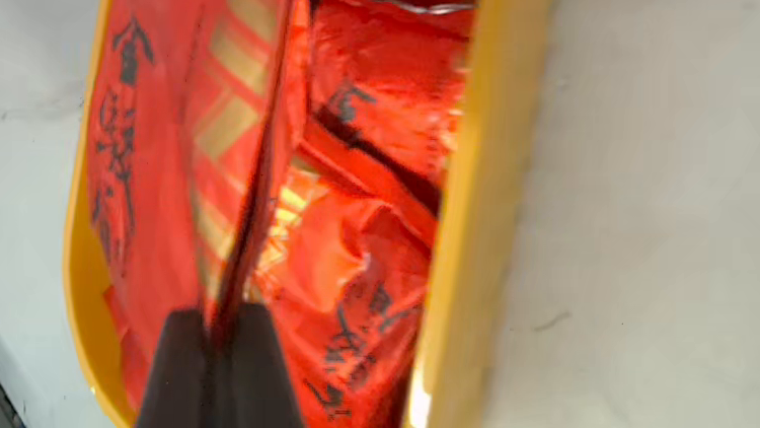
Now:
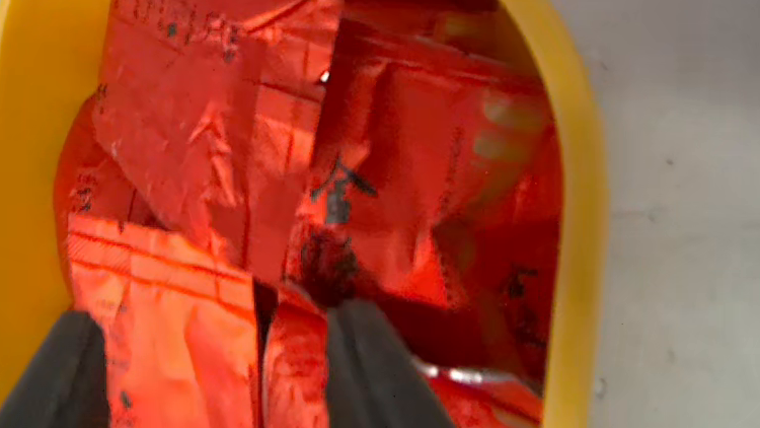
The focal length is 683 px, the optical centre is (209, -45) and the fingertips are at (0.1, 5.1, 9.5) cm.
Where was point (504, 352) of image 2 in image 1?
out of view
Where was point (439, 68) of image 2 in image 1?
out of view
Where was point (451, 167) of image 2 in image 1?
out of view
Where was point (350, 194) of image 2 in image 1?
out of view
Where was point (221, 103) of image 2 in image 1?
out of view
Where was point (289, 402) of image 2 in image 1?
[325, 58]
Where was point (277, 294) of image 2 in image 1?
out of view
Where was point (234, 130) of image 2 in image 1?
out of view
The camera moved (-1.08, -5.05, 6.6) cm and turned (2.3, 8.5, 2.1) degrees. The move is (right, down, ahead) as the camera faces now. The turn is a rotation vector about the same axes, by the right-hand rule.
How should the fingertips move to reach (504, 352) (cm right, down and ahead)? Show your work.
Match in image 1: out of view, so can't triangulate
Estimated depth ≈ 12.3 cm
Right of the camera ≈ 5.3 cm
Down from the camera ≈ 6.7 cm
Offset = (right, down, depth) − fingertips = (5.3, 6.7, 12.3) − (0.1, 5.1, 9.5) = (5.2, 1.6, 2.8) cm
Between the fingers? no
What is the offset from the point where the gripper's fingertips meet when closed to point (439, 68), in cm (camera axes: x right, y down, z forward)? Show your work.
Match in image 1: out of view, so can't triangulate
Estimated depth ≈ 13.2 cm
Right of the camera ≈ 4.4 cm
Down from the camera ≈ 2.0 cm
Offset = (right, down, depth) − fingertips = (4.4, 2.0, 13.2) − (0.1, 5.1, 9.5) = (4.3, -3.1, 3.7) cm
Between the fingers? no
